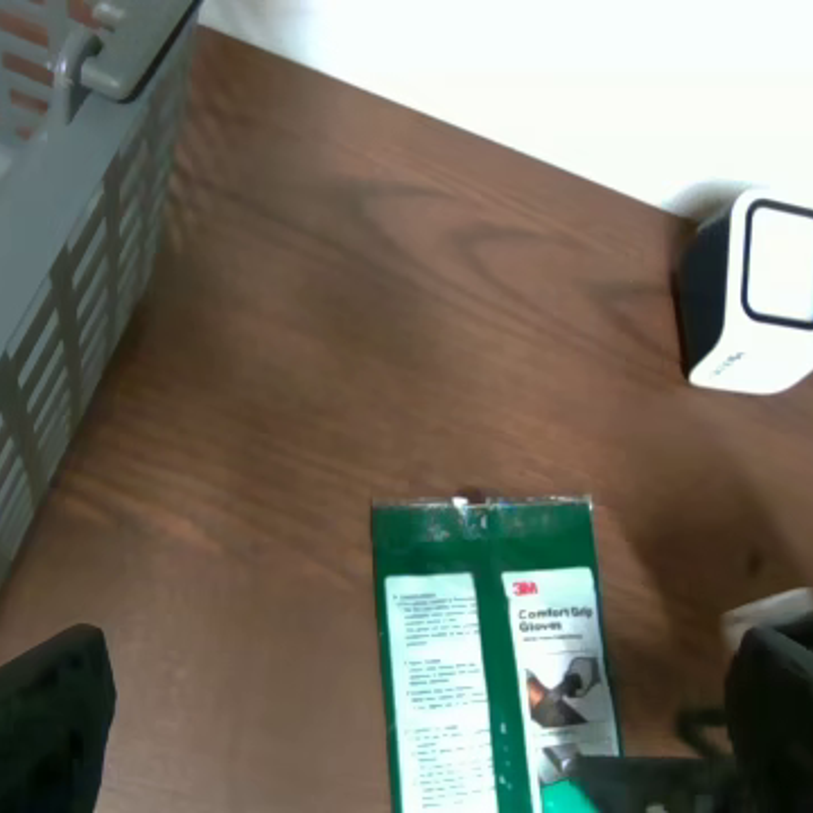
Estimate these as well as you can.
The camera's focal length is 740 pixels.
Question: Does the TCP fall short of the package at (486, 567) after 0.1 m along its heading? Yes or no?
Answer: Yes.

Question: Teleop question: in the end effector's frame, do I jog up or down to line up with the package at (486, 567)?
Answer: In the end effector's frame, pointing straight at the package at (486, 567) requires the gripper to move down.

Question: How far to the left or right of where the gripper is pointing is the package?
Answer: 0.042 m to the right to line up with the package.

